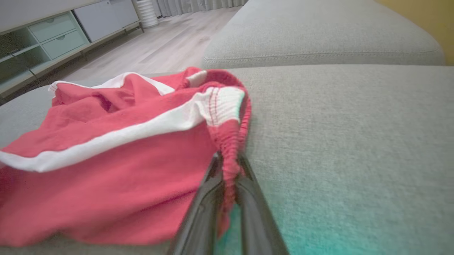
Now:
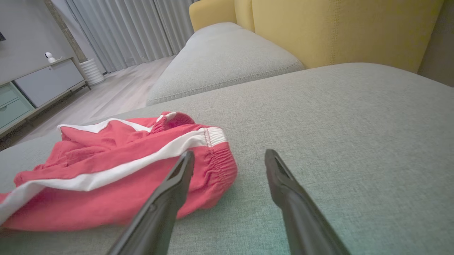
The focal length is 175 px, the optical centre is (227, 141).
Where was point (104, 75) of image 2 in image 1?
[158, 19]
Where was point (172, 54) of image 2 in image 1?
[232, 5]
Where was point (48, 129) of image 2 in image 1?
[99, 66]
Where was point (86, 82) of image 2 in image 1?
[140, 23]
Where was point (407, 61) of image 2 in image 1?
out of view
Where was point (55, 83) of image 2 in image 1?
[111, 19]
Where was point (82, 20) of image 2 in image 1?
out of view
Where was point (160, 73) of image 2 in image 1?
[215, 26]
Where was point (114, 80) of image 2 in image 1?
[167, 26]
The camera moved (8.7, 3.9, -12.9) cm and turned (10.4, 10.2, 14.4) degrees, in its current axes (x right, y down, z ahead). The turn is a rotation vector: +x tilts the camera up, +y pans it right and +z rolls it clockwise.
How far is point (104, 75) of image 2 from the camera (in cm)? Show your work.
In image 1: (158, 19)
Lens distortion: small
Corrected for the turn = (158, 19) rotated by (-10.4, -10.2, -14.4) degrees = (103, 76)
Parallax in x = 103 − 104 = -1 px, too small to triangulate
Depth by eye ≈ 337.7 cm
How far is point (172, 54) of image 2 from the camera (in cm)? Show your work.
In image 1: (232, 5)
Lens distortion: small
Corrected for the turn = (232, 5) rotated by (-10.4, -10.2, -14.4) degrees = (175, 54)
Parallax in x = 175 − 172 = 3 px, too small to triangulate
Depth by eye ≈ 335.2 cm
